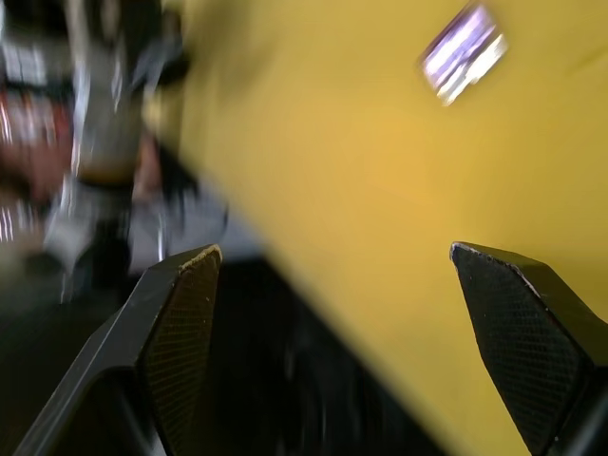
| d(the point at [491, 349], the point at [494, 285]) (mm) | 14 |
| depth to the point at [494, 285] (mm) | 81 |
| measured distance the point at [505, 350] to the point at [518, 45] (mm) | 75 |
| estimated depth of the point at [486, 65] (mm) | 101 |
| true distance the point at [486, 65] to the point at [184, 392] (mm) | 109 |
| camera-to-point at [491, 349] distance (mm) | 82 |
